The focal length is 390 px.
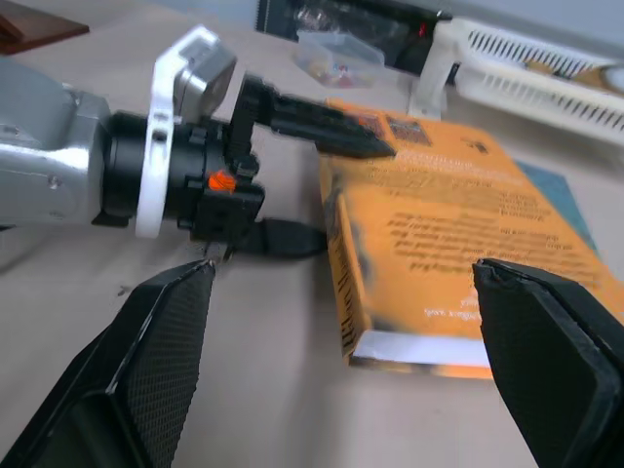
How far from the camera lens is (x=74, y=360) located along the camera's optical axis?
63 millimetres

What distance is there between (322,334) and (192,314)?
14.0 centimetres

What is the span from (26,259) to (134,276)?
58 millimetres

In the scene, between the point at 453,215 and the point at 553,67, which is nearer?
the point at 453,215

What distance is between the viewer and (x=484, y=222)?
0.246 metres

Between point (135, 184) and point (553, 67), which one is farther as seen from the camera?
point (553, 67)

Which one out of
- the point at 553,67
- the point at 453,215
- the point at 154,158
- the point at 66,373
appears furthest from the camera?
the point at 553,67

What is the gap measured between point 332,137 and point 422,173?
100 millimetres

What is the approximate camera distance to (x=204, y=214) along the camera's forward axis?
187mm

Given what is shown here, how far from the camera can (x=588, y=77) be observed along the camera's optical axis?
49.6cm

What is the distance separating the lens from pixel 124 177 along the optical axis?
171 mm

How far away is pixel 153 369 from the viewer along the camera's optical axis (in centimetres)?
6.6

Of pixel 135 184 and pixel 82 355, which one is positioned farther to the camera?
pixel 135 184

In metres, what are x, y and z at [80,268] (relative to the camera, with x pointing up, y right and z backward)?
(-0.020, -0.128, -0.215)

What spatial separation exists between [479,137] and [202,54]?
0.265 meters

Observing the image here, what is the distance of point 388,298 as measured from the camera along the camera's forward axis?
0.182m

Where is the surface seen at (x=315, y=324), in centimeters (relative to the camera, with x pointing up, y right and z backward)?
(-5.2, 0.5, -22.1)

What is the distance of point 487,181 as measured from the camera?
0.290 metres

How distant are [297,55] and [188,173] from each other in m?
0.488

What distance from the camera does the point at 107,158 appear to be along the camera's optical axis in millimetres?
167

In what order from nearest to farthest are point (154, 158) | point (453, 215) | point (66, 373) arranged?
point (66, 373)
point (154, 158)
point (453, 215)

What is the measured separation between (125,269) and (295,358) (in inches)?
4.36

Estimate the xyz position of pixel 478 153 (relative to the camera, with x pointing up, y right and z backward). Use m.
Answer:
(0.068, 0.146, -0.326)
